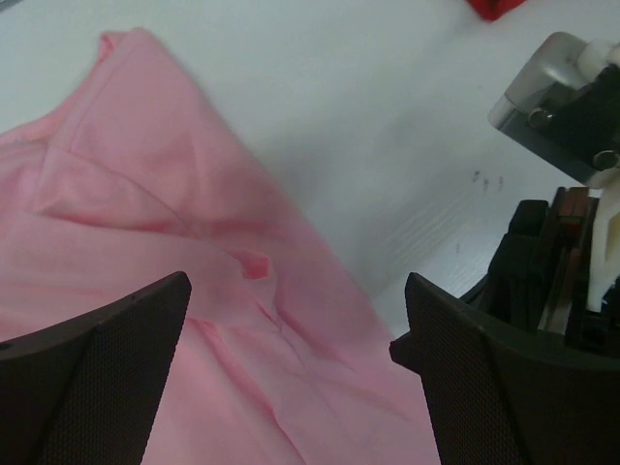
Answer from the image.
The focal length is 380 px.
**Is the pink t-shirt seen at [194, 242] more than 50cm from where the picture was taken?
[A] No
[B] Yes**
[A]

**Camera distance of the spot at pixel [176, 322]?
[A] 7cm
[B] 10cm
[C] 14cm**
[C]

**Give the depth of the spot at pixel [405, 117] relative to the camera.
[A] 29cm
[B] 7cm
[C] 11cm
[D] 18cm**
[A]

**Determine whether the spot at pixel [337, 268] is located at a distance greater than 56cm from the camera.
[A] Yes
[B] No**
[B]

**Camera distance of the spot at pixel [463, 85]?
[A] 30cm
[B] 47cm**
[A]

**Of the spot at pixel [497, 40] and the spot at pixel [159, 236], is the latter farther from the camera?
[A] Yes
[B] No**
[B]

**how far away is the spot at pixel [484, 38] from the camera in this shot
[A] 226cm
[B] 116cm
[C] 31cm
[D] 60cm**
[C]

